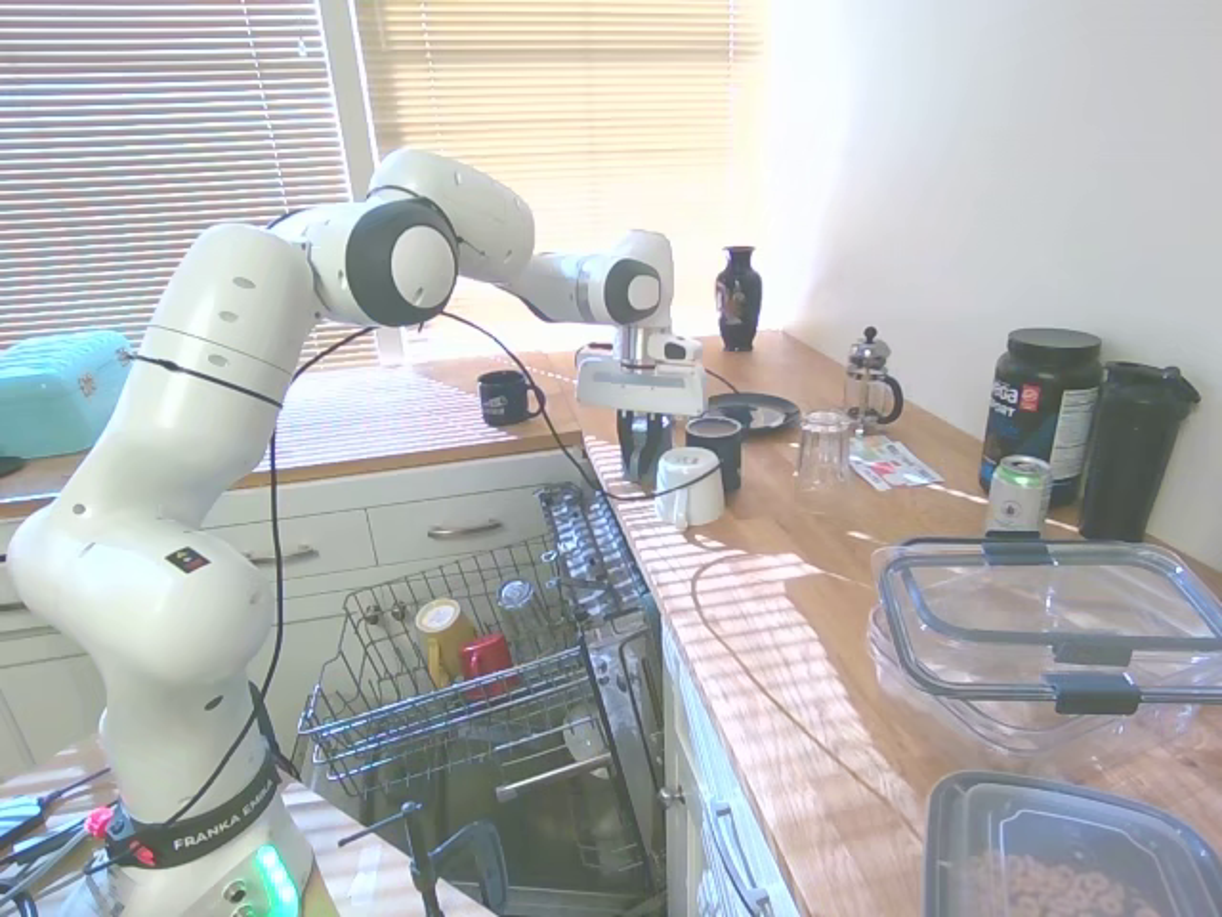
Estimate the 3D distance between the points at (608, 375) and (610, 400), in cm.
3.7
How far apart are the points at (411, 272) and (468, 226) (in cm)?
13.8
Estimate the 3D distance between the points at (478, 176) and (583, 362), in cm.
41.2
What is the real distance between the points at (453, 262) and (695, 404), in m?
0.50
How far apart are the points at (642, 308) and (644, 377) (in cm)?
13.0
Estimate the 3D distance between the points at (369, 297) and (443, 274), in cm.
6.6
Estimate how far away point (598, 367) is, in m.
1.11
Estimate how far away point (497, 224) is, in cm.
75.2
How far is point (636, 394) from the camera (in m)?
1.10
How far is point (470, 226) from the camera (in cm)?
73.1
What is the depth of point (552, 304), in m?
1.01
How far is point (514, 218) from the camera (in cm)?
77.2
